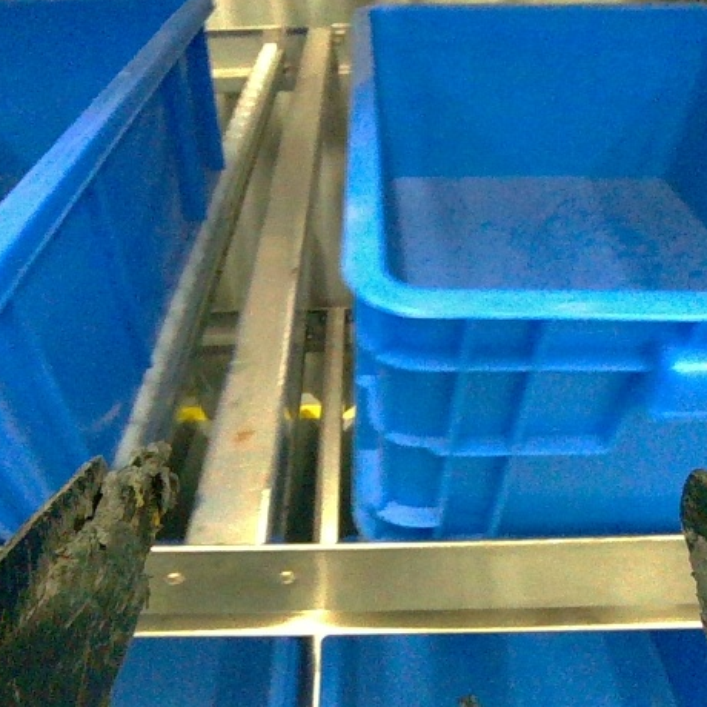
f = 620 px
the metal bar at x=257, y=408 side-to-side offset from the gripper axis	71 mm to the left
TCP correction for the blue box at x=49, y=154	159 mm to the left, 4 mm up
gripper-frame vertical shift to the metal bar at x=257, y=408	130 mm down
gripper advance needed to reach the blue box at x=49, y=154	217 mm
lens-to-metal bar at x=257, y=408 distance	340 mm
